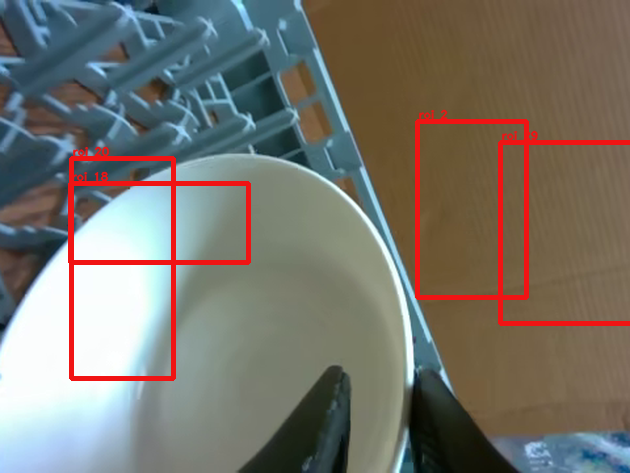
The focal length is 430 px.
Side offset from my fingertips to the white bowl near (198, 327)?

Left: 62 millimetres

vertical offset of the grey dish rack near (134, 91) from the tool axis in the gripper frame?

Up: 44 millimetres

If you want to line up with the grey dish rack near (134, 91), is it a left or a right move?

Left

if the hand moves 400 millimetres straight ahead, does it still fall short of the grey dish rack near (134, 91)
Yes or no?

No

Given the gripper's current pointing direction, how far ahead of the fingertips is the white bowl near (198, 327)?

48 millimetres

